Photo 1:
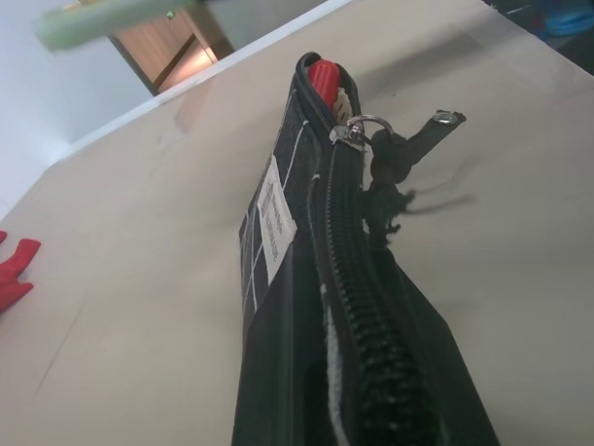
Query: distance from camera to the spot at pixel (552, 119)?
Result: 20.4 cm
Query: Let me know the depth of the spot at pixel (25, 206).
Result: 67.2 cm
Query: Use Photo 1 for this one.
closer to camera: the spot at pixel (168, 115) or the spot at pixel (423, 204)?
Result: the spot at pixel (423, 204)
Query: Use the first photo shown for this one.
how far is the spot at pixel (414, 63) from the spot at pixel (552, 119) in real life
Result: 15.3 cm
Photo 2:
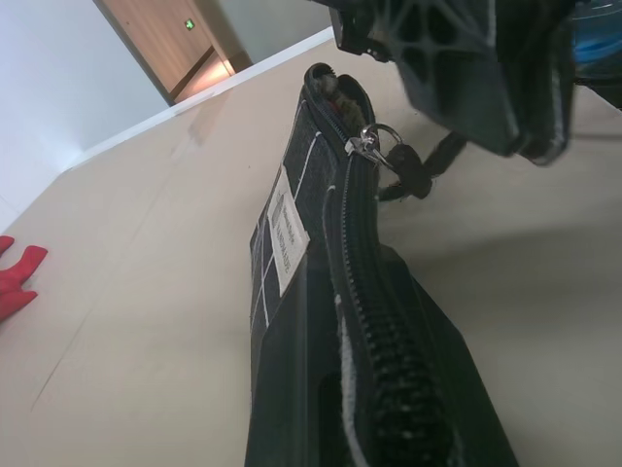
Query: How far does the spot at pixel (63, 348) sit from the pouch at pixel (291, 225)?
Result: 26.0 cm
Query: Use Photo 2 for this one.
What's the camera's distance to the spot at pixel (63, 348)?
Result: 29.0 cm
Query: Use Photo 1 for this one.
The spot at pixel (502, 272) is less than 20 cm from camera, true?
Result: yes
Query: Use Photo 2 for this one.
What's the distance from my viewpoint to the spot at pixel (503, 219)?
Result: 18.3 cm
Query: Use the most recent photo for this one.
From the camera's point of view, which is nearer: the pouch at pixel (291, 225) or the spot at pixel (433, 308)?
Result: the spot at pixel (433, 308)
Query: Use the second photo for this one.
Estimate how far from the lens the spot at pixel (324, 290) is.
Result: 6.9 cm
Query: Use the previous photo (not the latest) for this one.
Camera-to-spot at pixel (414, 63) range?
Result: 32.8 cm
